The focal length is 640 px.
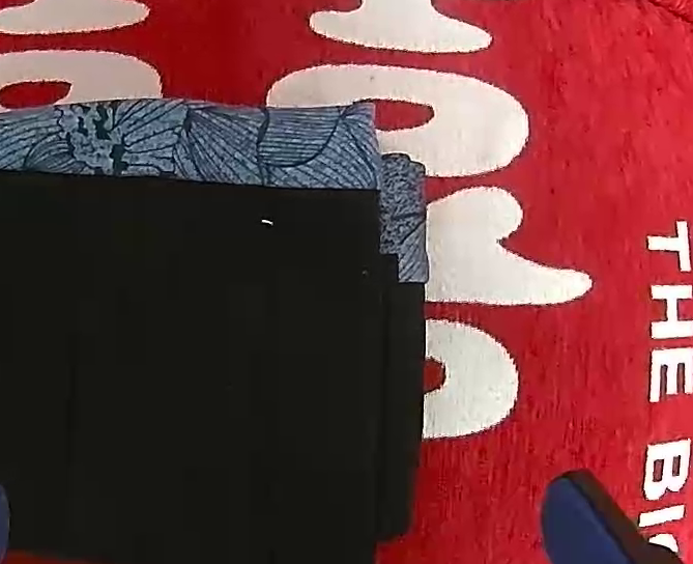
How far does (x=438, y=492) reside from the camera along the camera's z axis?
0.361m

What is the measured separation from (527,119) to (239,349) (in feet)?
0.828

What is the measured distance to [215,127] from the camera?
30.2 centimetres

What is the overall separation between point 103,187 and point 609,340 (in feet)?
1.030

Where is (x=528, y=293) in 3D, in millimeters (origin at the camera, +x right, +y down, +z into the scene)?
(113, 7, 385)

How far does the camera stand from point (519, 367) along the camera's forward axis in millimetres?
377

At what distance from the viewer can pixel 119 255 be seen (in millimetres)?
287

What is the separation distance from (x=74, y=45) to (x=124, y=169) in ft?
0.553

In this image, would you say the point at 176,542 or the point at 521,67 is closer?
the point at 176,542

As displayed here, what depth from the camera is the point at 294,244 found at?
0.293m

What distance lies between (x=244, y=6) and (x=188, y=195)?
189mm

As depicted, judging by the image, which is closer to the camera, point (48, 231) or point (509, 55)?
point (48, 231)

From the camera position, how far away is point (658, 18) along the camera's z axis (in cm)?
43.9

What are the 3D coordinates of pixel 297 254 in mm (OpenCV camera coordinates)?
(-22, -13, 292)

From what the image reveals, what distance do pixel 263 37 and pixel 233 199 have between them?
0.168 metres

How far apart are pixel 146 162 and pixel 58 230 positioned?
0.181 ft

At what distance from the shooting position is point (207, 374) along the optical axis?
0.281m

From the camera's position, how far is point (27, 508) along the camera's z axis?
0.863 ft

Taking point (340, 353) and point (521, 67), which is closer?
point (340, 353)

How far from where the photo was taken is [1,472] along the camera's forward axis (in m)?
0.265

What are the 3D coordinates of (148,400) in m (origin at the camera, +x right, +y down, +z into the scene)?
(-0.090, 0.054, 0.277)
